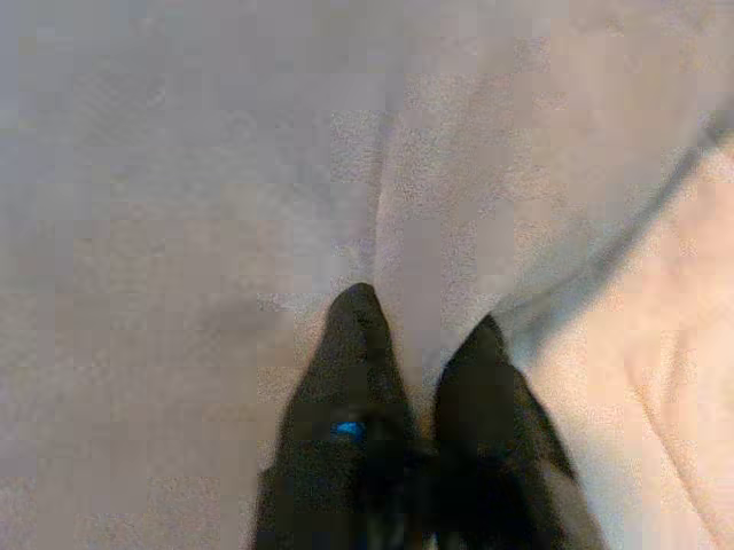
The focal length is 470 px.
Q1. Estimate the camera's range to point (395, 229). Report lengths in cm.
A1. Approximately 9.1 centimetres.

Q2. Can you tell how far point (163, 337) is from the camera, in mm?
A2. Looks like 94 millimetres.

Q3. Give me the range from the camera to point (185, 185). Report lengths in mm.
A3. I'd say 103 millimetres.

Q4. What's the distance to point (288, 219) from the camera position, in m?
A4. About 0.106 metres from the camera.

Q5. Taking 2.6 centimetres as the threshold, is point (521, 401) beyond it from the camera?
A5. yes

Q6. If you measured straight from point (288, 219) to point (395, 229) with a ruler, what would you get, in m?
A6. Around 0.028 metres, point to point.

